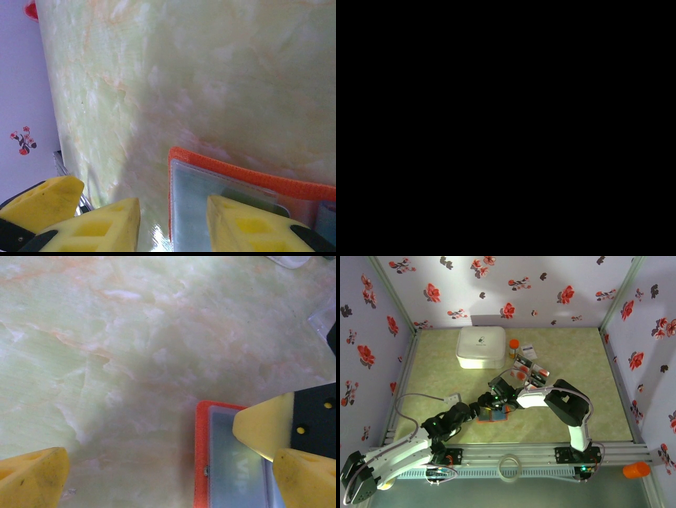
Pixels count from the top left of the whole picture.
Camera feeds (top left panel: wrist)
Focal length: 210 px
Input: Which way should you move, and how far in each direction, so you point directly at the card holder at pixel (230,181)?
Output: 25 millimeters right and 12 millimeters up.
